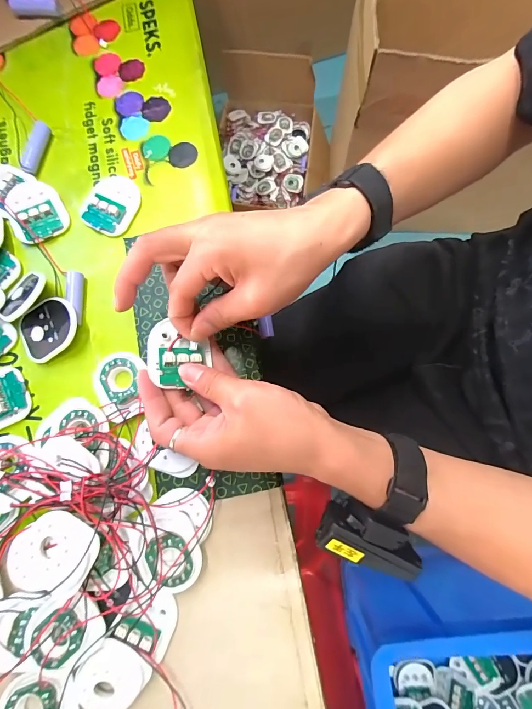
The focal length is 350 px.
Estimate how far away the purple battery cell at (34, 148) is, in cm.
33.9
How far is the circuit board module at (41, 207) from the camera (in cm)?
32.6
